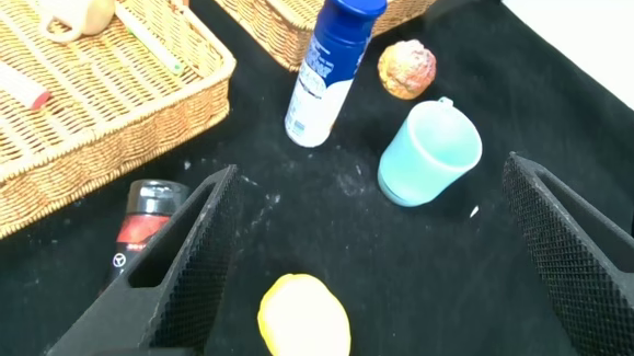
* **the rough brown round bun physical width (centimetres):** 7.7
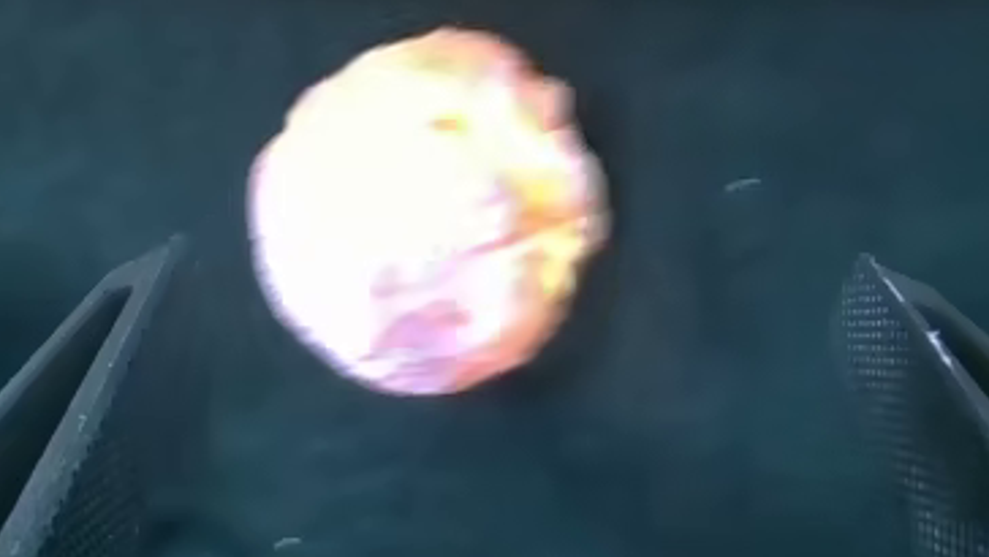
* **the brown walnut-like ball physical width (centimetres):** 7.5
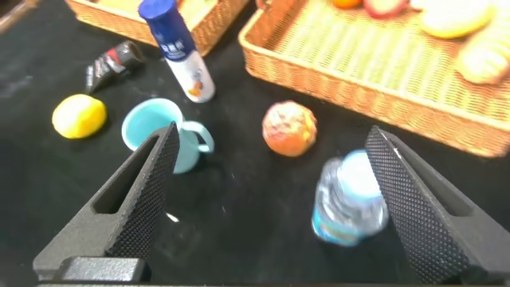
* **the round bun physical width (centimetres):** 7.7
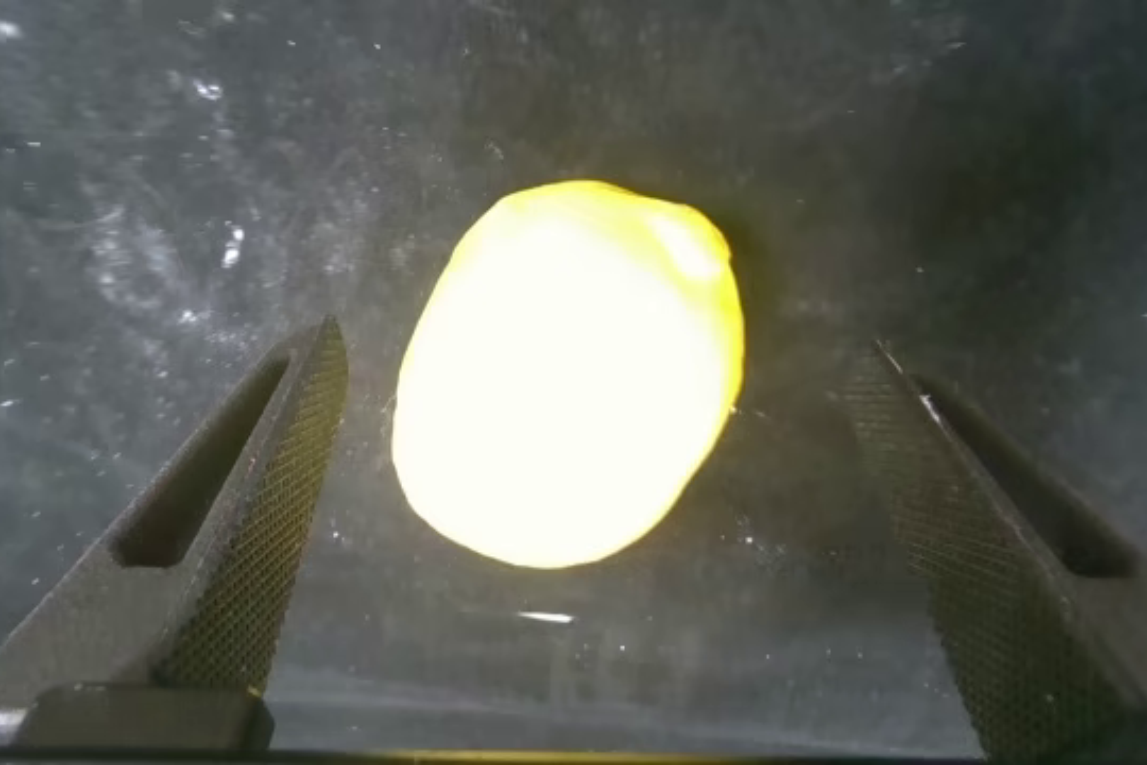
* **the lemon physical width (centimetres):** 5.6
